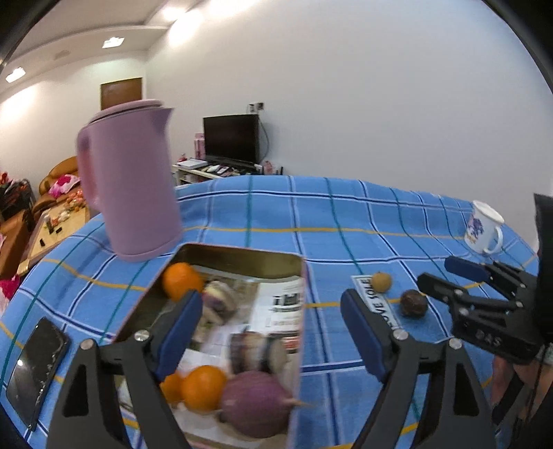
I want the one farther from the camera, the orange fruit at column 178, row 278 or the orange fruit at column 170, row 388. the orange fruit at column 178, row 278
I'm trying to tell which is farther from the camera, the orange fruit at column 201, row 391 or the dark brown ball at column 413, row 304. the dark brown ball
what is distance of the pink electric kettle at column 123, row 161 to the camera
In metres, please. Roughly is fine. approximately 0.21 m
